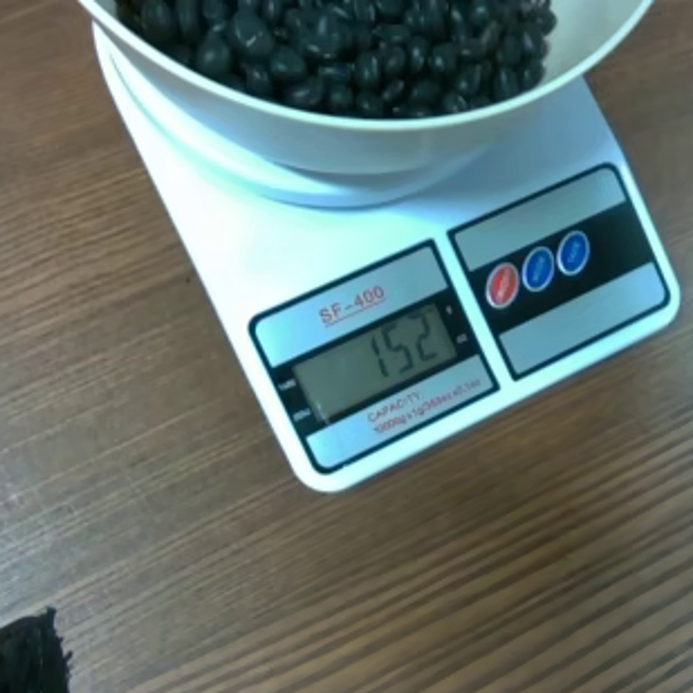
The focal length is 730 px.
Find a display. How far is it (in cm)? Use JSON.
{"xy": [400, 348], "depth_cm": 24.2}
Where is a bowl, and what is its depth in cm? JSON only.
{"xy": [330, 144], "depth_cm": 17.3}
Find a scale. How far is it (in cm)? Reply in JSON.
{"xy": [433, 288], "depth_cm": 24.4}
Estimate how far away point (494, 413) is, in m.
0.26
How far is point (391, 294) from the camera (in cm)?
24.1
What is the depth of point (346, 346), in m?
0.24
